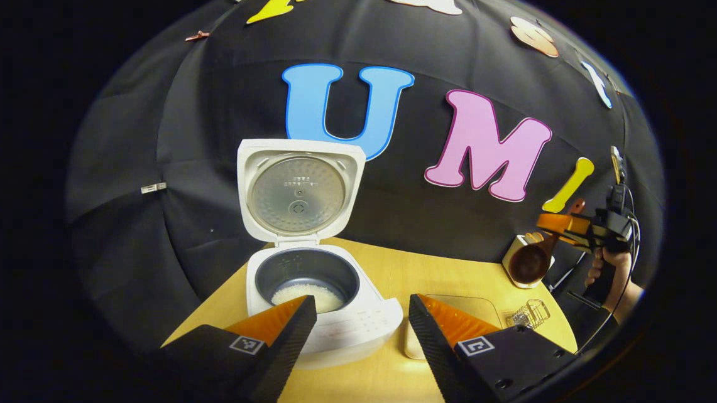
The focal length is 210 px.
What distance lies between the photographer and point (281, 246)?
436 millimetres

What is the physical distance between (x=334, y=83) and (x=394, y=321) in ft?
1.89

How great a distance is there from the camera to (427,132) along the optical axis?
1.520 ft

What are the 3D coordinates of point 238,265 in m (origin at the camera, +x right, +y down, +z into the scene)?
(-0.552, 0.325, 0.760)

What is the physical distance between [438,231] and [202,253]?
922mm

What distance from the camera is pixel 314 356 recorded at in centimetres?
18.2

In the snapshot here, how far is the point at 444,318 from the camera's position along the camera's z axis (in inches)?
3.78

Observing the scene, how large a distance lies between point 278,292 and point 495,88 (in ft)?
2.59

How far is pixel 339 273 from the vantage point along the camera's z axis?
432 millimetres

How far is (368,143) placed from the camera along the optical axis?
0.50 metres

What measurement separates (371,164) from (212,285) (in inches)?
34.63

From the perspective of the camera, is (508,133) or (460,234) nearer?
(508,133)

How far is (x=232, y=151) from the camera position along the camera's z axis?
559 mm

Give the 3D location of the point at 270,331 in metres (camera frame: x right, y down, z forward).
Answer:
(-0.050, 0.081, 0.082)

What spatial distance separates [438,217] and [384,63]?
529 millimetres

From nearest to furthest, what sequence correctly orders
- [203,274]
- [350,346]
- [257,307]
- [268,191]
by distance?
[350,346] < [257,307] < [268,191] < [203,274]

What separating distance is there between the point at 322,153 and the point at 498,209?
57.0 centimetres

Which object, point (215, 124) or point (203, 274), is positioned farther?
point (203, 274)

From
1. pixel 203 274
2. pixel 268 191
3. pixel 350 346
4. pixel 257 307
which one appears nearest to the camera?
pixel 350 346

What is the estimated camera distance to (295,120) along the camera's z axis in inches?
19.18

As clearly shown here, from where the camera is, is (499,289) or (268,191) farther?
(499,289)

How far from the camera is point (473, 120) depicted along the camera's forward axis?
413 mm

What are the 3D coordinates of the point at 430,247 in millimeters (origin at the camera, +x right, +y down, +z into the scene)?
(263, 189, 682)
